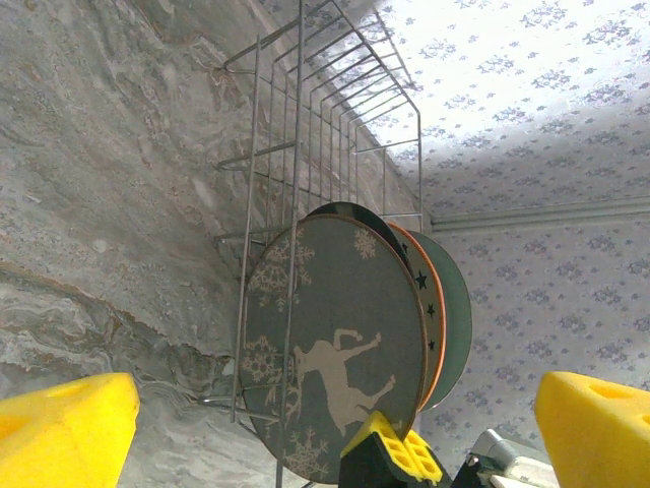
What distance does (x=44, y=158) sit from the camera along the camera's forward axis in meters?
0.274

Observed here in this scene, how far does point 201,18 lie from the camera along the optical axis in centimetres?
40.3

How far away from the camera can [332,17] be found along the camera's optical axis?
1.702 ft

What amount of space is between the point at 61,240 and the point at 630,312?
37.45 inches

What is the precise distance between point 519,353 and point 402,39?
2.261ft

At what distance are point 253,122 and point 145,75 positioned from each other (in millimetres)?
112

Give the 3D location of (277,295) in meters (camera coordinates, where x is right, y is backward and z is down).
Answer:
(-0.048, -0.364, 0.046)

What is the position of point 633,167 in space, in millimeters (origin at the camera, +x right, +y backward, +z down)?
(566, -735, -144)

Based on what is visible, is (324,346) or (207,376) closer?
(324,346)

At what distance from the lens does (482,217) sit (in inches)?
38.90

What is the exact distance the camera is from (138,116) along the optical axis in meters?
0.337

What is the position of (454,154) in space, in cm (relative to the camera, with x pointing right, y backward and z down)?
(24.1, -77.0, -17.5)

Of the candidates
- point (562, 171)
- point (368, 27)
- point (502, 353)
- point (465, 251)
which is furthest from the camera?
point (465, 251)

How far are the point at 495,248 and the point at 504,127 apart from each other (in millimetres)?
376

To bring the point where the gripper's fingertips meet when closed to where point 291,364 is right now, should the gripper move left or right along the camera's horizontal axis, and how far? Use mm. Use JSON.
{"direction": "left", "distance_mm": 34}

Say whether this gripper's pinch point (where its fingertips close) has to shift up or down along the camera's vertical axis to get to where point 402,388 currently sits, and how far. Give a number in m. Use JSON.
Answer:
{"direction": "down", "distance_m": 0.066}

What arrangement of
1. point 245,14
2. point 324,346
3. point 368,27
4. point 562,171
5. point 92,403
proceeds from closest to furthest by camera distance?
point 92,403, point 324,346, point 245,14, point 368,27, point 562,171

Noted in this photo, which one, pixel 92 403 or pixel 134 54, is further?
pixel 134 54

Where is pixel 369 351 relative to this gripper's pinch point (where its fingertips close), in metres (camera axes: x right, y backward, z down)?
(0.028, -0.208, 0.045)

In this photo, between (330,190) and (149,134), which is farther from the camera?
(330,190)

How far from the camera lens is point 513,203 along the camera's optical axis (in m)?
0.924

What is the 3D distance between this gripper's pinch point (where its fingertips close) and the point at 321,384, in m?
0.245

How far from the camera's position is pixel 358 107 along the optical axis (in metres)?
0.679

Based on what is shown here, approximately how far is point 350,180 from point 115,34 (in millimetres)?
395

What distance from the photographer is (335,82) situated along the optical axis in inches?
24.72

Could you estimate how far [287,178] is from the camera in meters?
0.507

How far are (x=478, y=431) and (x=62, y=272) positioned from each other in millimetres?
859
